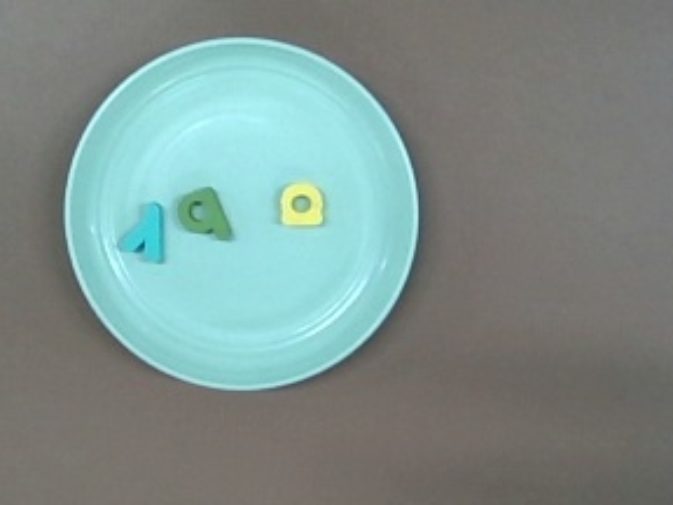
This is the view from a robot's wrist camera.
distance between the point at (x=195, y=190) and the green plate at pixel (x=241, y=216): 3.1 centimetres.
measured distance the point at (x=209, y=157) to the point at (x=529, y=466): 27.2 centimetres.
the point at (x=417, y=499) → the point at (x=185, y=414) length: 15.3 centimetres.
the green plate at pixel (x=241, y=216) z distance from camera: 52.8 centimetres.
distance between the point at (x=309, y=382) and the point at (x=459, y=241): 12.3 centimetres.
the point at (x=529, y=466) depth from viewpoint: 56.3 centimetres.
